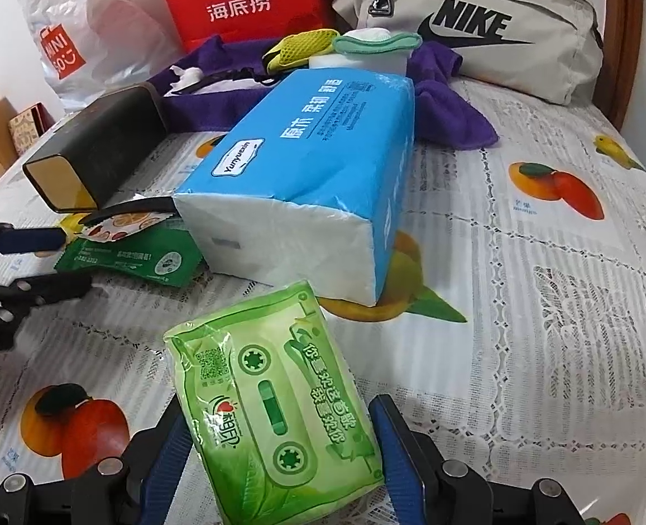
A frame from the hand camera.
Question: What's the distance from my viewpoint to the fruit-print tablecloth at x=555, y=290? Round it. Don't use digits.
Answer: Fifteen centimetres.

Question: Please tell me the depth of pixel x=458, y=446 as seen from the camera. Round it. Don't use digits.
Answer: Eleven centimetres.

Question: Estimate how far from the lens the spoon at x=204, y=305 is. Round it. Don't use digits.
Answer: Not found.

